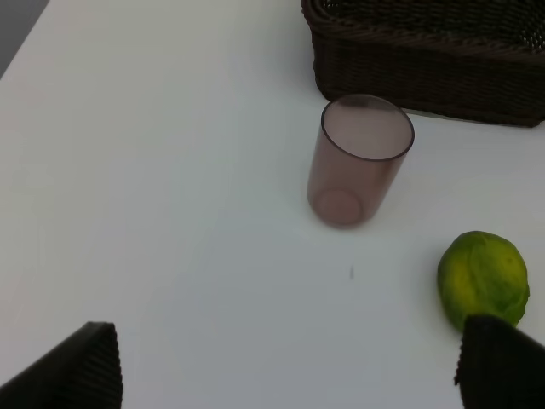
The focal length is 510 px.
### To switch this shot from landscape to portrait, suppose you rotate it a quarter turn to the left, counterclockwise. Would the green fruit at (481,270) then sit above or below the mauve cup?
above

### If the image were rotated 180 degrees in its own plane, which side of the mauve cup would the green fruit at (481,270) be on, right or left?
left

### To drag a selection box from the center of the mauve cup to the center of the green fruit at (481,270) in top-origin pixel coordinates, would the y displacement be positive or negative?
positive

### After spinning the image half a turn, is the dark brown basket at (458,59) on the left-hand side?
yes

